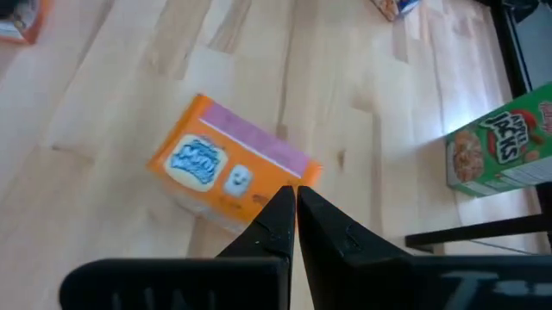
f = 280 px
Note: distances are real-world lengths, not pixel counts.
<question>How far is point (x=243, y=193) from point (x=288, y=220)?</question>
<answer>about 50 mm</answer>
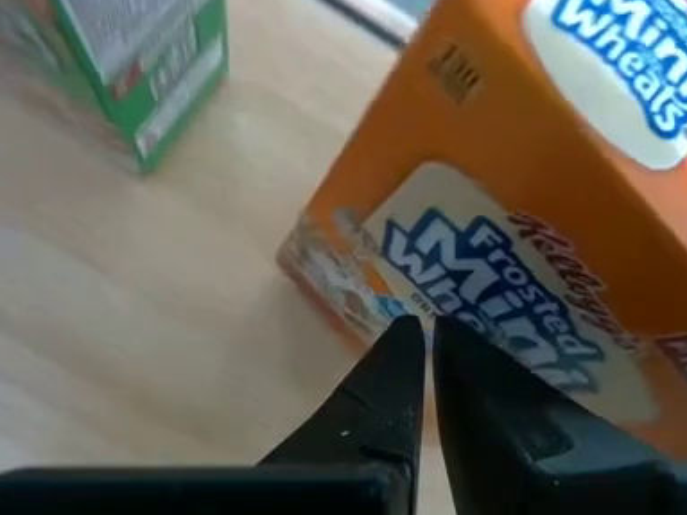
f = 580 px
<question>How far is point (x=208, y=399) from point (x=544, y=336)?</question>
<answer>about 105 mm</answer>
